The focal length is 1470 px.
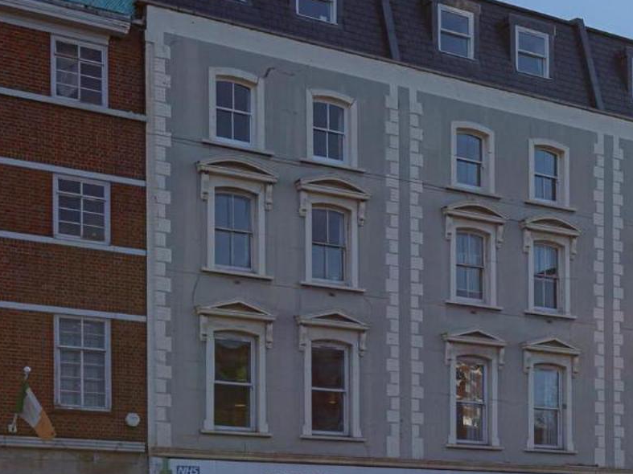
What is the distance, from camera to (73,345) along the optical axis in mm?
30537

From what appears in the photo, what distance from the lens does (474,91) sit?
36.7 metres

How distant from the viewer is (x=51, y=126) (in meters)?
30.8

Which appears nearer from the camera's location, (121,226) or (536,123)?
(121,226)

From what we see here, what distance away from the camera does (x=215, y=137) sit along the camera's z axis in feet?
107

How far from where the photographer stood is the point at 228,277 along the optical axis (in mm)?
32415

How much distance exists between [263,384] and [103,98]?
22.9 feet

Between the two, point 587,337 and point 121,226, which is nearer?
point 121,226

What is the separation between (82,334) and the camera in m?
30.7

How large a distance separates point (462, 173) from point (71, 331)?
10962 millimetres

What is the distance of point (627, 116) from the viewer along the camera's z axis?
39605mm

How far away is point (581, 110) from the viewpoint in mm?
38437

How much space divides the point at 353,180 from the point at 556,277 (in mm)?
6686

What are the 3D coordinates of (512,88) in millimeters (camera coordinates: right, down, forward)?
(5004, -3799, 37510)

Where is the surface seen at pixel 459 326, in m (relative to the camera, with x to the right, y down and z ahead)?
(3.48, 2.18, 35.72)

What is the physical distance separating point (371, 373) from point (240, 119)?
258 inches

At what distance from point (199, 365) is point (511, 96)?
36.7ft

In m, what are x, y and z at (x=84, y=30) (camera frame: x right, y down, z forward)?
(-4.72, -4.22, 31.41)

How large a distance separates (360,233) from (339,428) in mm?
4564

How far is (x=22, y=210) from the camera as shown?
3027 centimetres

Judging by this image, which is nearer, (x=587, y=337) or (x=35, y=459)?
(x=35, y=459)
